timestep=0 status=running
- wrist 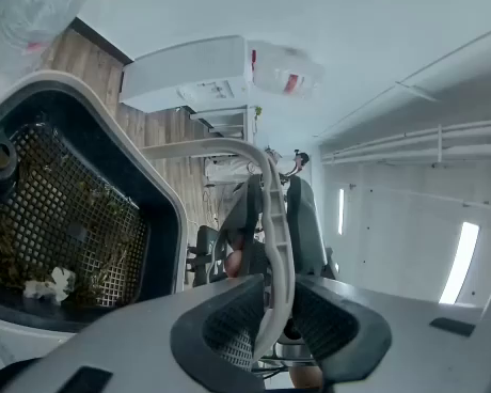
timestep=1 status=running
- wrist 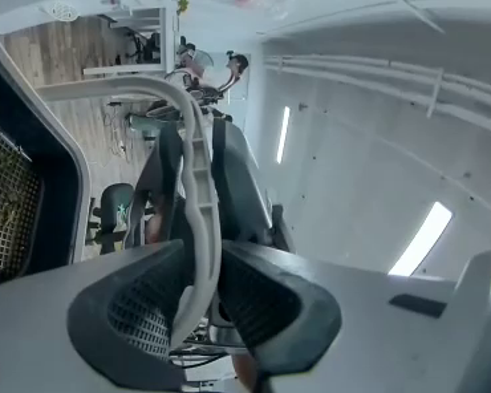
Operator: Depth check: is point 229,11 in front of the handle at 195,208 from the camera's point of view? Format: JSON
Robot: {"result": false}
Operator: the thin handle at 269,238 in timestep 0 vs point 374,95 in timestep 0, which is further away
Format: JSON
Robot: {"result": "point 374,95 in timestep 0"}
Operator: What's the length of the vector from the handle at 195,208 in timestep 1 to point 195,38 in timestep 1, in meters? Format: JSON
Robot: {"result_m": 3.86}
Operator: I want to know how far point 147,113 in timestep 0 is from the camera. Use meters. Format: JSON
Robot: {"result_m": 1.16}
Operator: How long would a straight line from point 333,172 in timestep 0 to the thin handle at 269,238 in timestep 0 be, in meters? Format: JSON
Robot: {"result_m": 4.77}
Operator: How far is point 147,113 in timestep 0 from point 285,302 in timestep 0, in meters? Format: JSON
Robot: {"result_m": 1.54}
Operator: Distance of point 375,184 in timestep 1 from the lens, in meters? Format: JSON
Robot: {"result_m": 3.02}
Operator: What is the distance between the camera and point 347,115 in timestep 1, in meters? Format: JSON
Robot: {"result_m": 3.19}
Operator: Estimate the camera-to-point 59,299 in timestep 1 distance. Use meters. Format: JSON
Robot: {"result_m": 0.05}
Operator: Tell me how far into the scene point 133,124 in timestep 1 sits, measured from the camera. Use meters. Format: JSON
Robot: {"result_m": 2.36}
